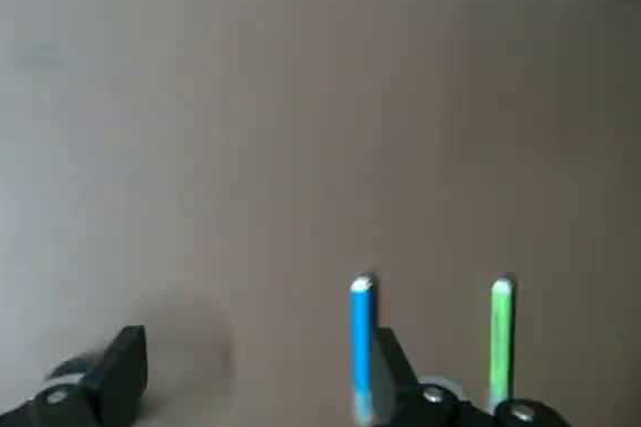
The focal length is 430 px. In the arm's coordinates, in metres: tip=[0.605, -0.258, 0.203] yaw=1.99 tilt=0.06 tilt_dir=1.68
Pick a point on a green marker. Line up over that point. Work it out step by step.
Green marker: at (502, 288)
Spot straight below the gripper: (259, 218)
Gap right in the picture ≈ 0.205 m
Gap up in the picture ≈ -0.064 m
Picture right, in the arm's axes = (cos(yaw), sin(yaw)) = (cos(1.99), sin(1.99)) = (-0.407, 0.913)
Picture up, in the arm's axes = (-sin(yaw), cos(yaw)) = (-0.913, -0.407)
Move = gap right × picture right + gap up × picture up = 0.205 × (-0.407, 0.913) + (-0.064) × (-0.913, -0.407) = (-0.025, 0.213) m
Goal = tip + move = (0.605, -0.258) + (-0.025, 0.213) = (0.580, -0.045) m
Distance to move = √((-0.025)² + 0.213²) = 0.214 m
Lined up to begin with (within 0.02 m)? 0.214 ≥ 0.02, so no
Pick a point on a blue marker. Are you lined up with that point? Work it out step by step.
Blue marker: at (364, 285)
Spot straight below the gripper: (259, 218)
Gap right in the picture ≈ 0.086 m
Gap up in the picture ≈ -0.059 m
Picture right, in the arm's axes = (cos(yaw), sin(yaw)) = (cos(1.99), sin(1.99)) = (-0.407, 0.913)
Picture up, in the arm's axes = (-sin(yaw), cos(yaw)) = (-0.913, -0.407)
Move = gap right × picture right + gap up × picture up = 0.086 × (-0.407, 0.913) + (-0.059) × (-0.913, -0.407) = (0.019, 0.103) m
Goal = tip + move = (0.605, -0.258) + (0.019, 0.103) = (0.624, -0.155) m
Distance to move = √(0.019² + 0.103²) = 0.105 m
Lined up (within 0.02 m)? 0.105 ≥ 0.02, so no
